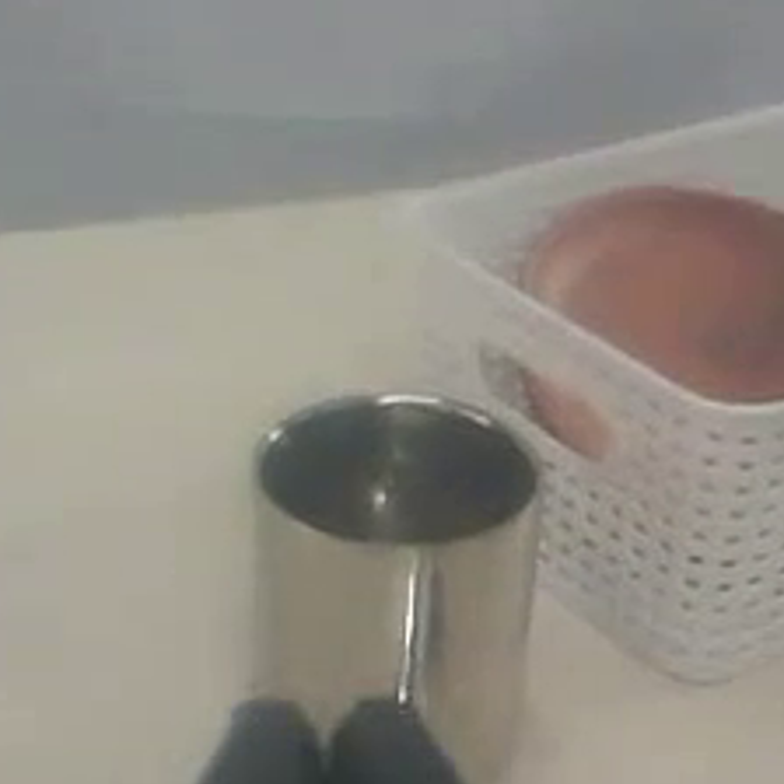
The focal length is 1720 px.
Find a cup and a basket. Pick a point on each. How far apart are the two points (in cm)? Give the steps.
Cup: pixel (393, 495), depth ≈ 41.2 cm
Basket: pixel (729, 537), depth ≈ 41.4 cm
Gap in the image plane ≈ 8.1 cm
Depth gap = 41.4 − 41.2 = 0.2 cm
Straight-line distance = √(gap in the image plane² + depth gap²) = √(8.1² + 0.2²) = 8.1 cm
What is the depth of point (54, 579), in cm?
47.5
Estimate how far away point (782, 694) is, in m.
0.44
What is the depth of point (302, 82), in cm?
101.6
